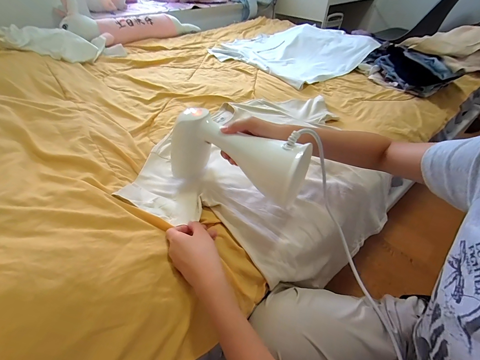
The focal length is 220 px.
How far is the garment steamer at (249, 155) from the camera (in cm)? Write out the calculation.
Opposite edges: (171, 138), (306, 175)
Physical size: about 27.0 cm
Apparent size = sqrt((306 - 171)^2 + (175 - 138)^2) = 140 px
Depth = focal length * physical size / apparent size = 220 * 27.0 / 140 = 42.4 cm
